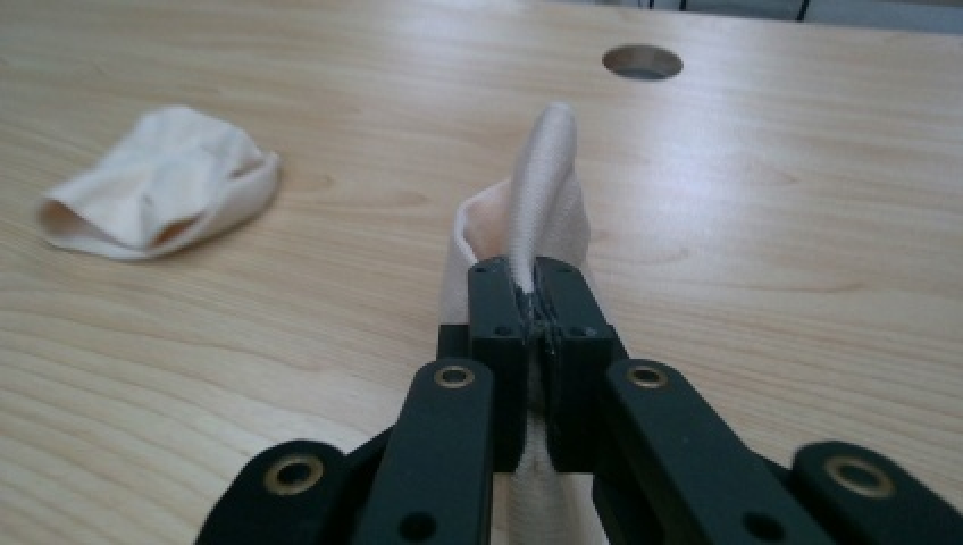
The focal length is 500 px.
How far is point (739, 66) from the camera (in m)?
0.30
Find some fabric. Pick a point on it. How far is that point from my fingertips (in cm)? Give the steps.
Where the fingertips would meet: pixel (519, 300), depth ~ 11.2 cm
Fabric: pixel (182, 180), depth ~ 21.7 cm
Forward = object depth - fingertip depth = 21.7 - 11.2 = 10.5 cm
Right of the fingertips ~ -14.0 cm
Down from the fingertips ~ -4.7 cm
Distance = sqrt(forward**2 + right**2 + down**2) = sqrt(10.5**2 + (-14.0)**2 + (-4.7)**2) = 18.1 cm
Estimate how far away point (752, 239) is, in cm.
20.7
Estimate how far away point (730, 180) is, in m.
0.23
